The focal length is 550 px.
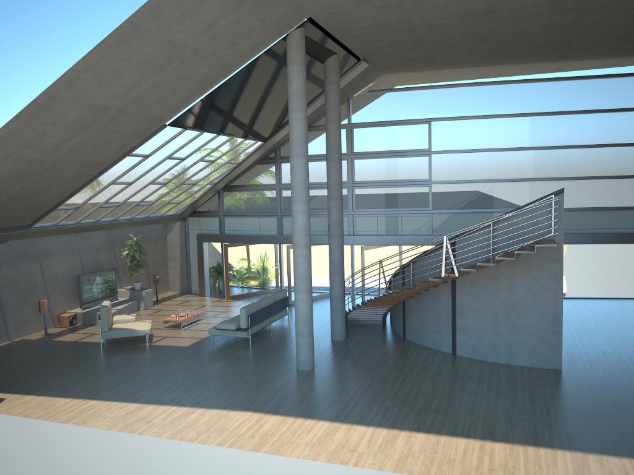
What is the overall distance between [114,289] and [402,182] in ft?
31.9

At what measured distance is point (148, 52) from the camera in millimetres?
9049

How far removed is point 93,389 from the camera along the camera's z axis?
10.6 meters

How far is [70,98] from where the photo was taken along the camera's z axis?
30.1 feet

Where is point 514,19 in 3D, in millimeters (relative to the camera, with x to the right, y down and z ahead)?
(4064, -4497, 11315)

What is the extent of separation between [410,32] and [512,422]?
27.0 ft

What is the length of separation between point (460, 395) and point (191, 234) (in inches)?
515

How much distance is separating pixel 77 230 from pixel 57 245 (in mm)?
1148

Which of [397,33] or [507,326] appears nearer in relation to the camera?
[507,326]

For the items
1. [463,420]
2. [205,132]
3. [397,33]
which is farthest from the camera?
[205,132]

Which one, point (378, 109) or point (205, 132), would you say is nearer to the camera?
point (205, 132)

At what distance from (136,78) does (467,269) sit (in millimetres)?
6983

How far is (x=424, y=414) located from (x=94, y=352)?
27.0ft

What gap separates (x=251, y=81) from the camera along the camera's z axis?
12083 mm

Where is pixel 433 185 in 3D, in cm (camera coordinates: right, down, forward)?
(350, -156, 1653)

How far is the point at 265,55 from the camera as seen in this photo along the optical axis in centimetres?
1122

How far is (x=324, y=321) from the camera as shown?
1563 centimetres

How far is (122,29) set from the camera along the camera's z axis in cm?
815

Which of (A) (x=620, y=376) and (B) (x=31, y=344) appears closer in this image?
(A) (x=620, y=376)

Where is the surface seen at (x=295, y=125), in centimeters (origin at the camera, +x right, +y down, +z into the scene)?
(-43, -225, 1099)

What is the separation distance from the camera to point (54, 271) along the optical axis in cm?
1584

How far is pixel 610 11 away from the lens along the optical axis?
1095 cm

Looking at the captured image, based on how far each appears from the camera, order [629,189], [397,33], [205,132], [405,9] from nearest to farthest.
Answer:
[405,9]
[397,33]
[205,132]
[629,189]
